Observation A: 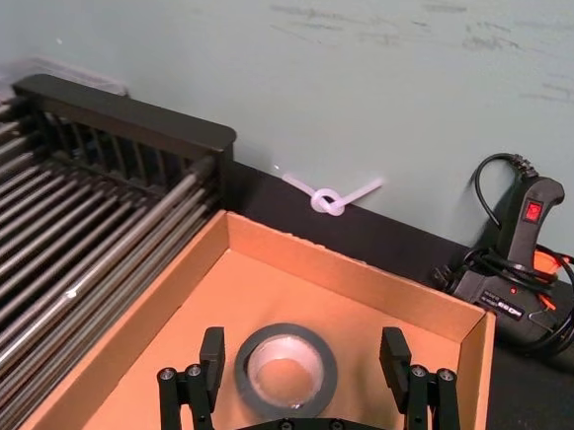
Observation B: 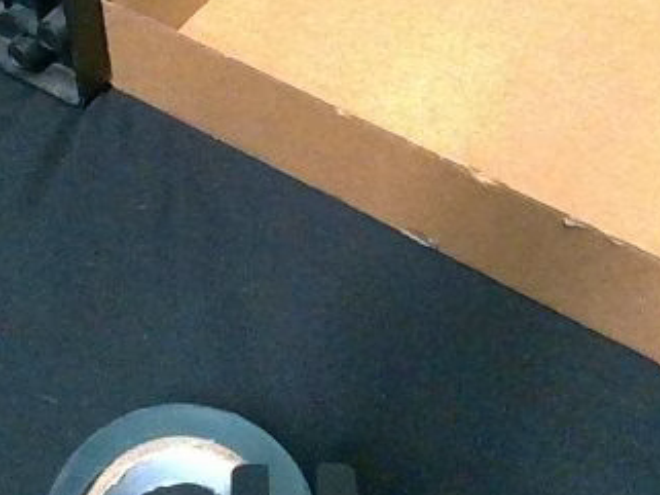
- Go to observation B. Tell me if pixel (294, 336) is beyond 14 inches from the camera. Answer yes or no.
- no
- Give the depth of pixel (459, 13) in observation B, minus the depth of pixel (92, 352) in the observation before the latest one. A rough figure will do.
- 4 inches
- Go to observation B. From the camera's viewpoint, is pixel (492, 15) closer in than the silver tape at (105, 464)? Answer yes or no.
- no
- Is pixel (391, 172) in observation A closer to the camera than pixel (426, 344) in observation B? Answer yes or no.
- no
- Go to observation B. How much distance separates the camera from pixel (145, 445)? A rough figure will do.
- ~7 inches
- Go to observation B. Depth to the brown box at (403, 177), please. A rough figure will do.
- ~9 inches
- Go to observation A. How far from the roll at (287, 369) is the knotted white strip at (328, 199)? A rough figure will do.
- ~7 inches
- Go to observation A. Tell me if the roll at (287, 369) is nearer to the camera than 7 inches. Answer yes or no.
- no
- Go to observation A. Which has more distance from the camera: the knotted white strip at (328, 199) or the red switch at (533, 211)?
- the knotted white strip
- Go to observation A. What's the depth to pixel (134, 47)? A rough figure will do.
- ~15 inches
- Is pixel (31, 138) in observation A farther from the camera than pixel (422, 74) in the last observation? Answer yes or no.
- yes
